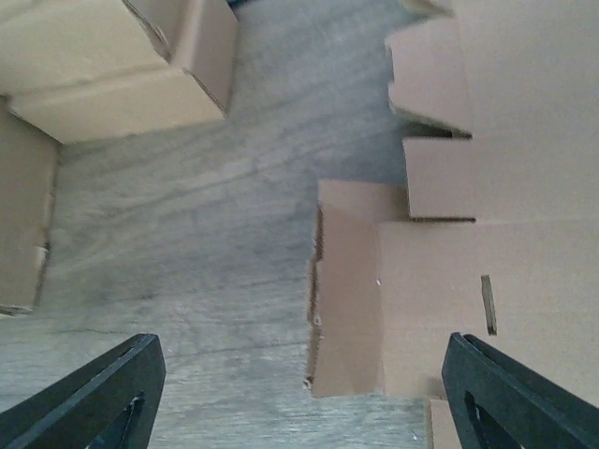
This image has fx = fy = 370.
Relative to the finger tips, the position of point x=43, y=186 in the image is higher.
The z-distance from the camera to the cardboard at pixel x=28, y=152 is 321 millimeters.
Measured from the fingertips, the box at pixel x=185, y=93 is 231 millimeters away.
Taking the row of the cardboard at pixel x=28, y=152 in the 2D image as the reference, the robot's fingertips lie below it.
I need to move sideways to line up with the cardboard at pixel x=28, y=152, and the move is 244 millimeters to the left.
